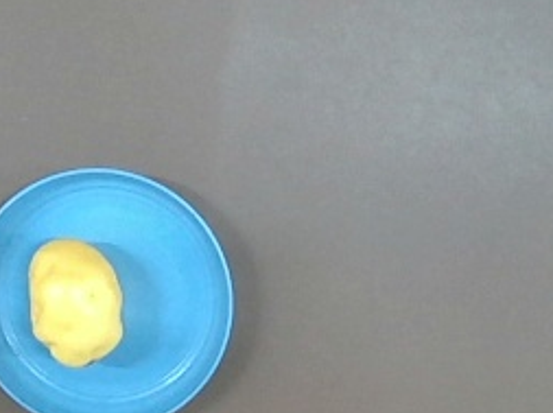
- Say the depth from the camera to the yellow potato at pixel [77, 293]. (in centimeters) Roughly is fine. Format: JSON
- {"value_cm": 59}
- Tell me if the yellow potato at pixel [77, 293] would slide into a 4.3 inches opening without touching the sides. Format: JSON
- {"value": true}
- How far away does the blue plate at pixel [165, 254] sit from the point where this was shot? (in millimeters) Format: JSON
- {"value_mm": 628}
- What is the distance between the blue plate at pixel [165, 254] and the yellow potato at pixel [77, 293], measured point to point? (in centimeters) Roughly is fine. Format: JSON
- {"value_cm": 7}
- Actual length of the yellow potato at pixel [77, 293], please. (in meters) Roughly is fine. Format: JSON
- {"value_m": 0.09}
